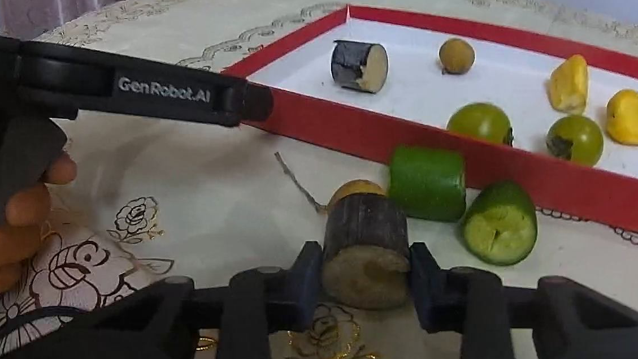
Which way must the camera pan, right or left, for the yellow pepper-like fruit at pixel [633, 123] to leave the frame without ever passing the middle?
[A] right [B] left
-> [B] left
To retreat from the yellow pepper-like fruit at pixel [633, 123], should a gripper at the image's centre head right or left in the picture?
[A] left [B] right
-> [A] left
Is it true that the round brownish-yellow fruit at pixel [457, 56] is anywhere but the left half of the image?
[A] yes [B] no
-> [A] yes
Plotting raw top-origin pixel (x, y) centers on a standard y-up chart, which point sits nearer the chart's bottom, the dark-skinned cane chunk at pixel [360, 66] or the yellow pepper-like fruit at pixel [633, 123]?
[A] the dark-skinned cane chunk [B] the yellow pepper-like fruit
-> [A] the dark-skinned cane chunk
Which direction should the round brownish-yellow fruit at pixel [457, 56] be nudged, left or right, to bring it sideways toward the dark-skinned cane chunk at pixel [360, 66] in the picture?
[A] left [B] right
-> [A] left
